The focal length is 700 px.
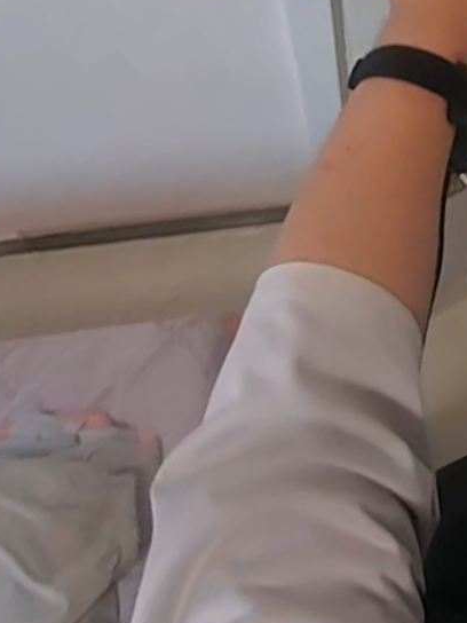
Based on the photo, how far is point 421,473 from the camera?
34.1 cm

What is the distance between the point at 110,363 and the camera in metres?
1.128

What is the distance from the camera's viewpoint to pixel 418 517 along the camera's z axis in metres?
0.339

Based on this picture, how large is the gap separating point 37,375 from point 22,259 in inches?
22.79

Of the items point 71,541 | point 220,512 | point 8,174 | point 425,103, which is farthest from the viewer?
point 8,174

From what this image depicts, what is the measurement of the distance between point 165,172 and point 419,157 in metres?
1.270

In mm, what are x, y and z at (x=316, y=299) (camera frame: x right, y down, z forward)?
(41, -7, 343)

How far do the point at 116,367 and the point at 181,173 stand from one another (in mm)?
611

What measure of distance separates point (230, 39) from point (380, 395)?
4.195 ft

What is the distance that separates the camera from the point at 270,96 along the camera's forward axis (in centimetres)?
153.8

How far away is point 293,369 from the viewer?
33.0cm

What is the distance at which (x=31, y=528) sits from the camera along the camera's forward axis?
99.4 cm

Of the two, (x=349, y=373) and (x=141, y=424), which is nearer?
(x=349, y=373)

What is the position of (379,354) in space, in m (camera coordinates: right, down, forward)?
(0.072, 0.020, 0.349)

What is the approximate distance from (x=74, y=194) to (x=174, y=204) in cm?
21.3

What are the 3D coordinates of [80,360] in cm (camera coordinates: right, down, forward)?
(-21.8, 6.0, 112.2)

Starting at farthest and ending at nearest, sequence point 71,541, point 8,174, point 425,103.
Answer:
1. point 8,174
2. point 71,541
3. point 425,103

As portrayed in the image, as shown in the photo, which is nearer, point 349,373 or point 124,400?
point 349,373

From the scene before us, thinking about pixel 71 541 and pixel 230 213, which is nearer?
pixel 71 541

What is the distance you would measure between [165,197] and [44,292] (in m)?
0.322

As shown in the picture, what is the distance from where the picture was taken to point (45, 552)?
3.265ft

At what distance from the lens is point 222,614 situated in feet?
0.986

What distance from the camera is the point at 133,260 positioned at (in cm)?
160.3
